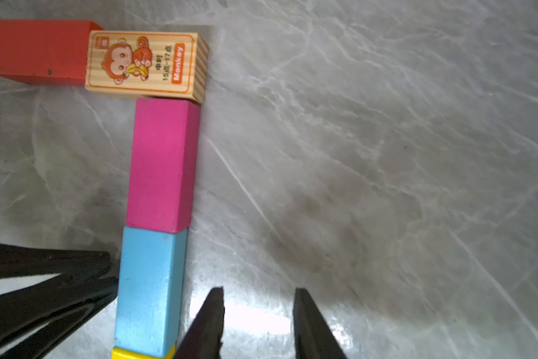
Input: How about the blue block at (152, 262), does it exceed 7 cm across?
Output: no
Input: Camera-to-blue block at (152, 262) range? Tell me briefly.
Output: Approximately 12.0 cm.
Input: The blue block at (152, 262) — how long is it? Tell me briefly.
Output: Around 5.8 cm, longest side.
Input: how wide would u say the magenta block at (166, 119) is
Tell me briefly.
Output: About 3.2 cm.
